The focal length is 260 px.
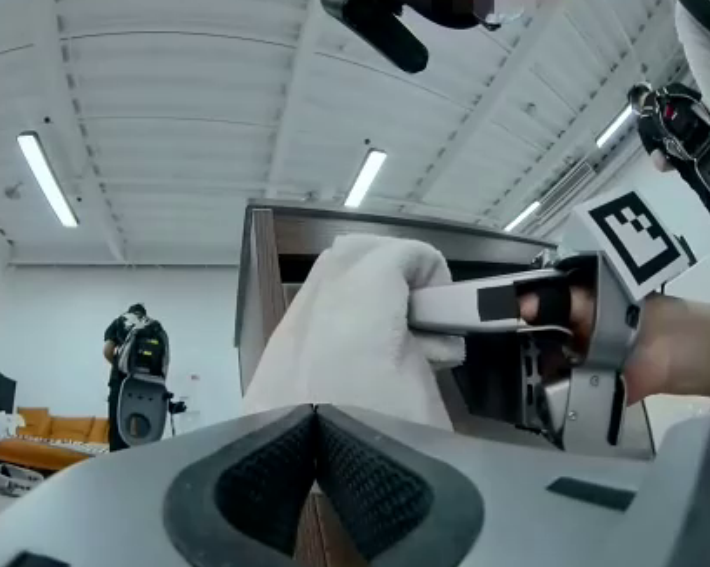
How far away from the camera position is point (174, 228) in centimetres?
292.3

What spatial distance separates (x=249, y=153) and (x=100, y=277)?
280.1 centimetres

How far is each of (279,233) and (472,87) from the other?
3.214 meters

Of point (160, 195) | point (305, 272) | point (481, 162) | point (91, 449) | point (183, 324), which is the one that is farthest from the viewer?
point (481, 162)

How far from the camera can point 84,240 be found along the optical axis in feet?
8.029

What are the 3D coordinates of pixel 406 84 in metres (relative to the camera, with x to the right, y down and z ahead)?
(0.554, -1.903, 2.174)

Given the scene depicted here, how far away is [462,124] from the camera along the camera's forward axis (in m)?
2.747

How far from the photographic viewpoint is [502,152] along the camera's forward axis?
10.738 ft

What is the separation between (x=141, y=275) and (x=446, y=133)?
443.0cm

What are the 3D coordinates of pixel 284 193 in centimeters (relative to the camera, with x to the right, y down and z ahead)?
(-82.3, -107.9, 294.4)

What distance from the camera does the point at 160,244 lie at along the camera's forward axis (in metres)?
3.059

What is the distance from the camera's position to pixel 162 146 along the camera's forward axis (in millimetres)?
1945

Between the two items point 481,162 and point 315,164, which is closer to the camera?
point 315,164

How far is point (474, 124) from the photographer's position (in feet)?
8.604

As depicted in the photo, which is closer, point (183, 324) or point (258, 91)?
point (258, 91)

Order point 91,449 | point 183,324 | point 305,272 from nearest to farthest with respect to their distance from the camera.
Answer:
point 305,272
point 91,449
point 183,324

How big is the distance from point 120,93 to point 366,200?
302.8cm

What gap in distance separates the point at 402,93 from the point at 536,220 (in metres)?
3.930

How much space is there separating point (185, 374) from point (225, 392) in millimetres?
534

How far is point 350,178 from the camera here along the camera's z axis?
309.5cm

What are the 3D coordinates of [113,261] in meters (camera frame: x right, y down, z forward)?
(-3.312, -0.292, 2.713)

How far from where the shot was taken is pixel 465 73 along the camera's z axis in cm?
218.2
